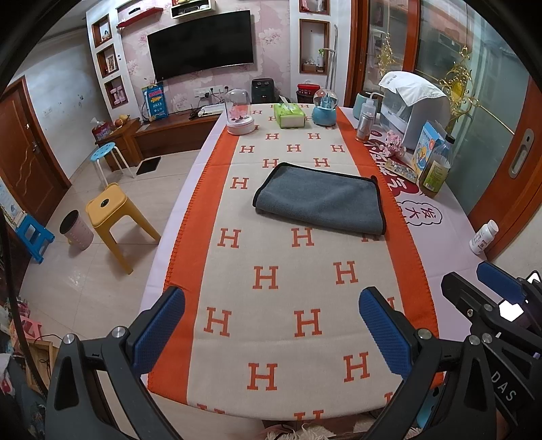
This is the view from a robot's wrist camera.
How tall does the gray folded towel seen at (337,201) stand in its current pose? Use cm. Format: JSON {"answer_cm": 3.1}
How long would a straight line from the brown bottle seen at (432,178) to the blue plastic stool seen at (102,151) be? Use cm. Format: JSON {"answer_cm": 243.2}
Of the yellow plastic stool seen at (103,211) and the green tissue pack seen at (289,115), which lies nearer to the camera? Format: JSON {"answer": "green tissue pack"}
